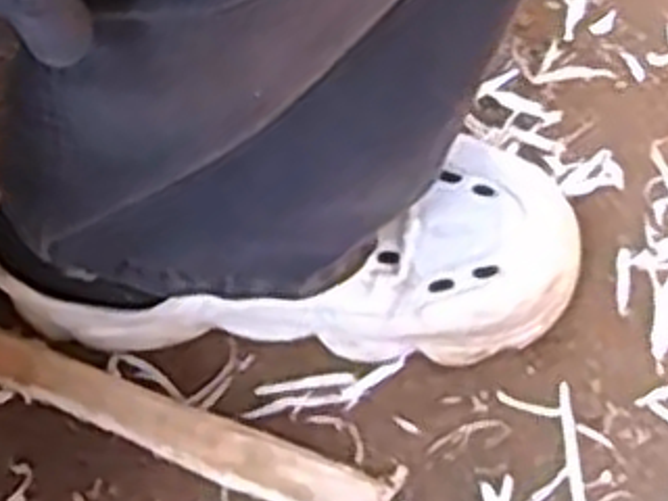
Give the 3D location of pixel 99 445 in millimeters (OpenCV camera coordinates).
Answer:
(-119, 99, 653)

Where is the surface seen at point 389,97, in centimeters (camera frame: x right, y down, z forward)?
(1.9, -5.2, 43.9)

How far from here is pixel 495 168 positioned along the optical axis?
1.932ft

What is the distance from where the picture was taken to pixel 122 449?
64.4 cm

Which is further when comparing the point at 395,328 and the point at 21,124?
the point at 395,328

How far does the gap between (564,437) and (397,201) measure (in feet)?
0.62

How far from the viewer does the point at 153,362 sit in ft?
2.15

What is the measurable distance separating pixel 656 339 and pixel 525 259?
101 mm

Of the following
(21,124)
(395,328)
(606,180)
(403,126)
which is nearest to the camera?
(403,126)

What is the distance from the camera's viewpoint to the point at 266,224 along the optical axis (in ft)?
1.68

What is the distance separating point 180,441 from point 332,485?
0.08m

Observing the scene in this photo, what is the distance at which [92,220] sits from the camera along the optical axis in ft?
1.67

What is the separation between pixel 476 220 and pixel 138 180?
0.17 m

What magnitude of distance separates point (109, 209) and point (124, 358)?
6.99 inches

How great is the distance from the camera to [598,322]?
61.9 cm

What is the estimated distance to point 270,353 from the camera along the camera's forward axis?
0.63 m

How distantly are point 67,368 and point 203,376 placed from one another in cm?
6.8

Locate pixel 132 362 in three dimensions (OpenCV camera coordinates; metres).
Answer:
(-0.103, 0.057, 0.659)

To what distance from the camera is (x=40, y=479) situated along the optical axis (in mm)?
656

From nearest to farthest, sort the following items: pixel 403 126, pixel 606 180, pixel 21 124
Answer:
pixel 403 126 < pixel 21 124 < pixel 606 180

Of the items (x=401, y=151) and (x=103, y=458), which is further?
(x=103, y=458)

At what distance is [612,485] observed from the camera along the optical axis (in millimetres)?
605

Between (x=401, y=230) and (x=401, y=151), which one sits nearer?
(x=401, y=151)
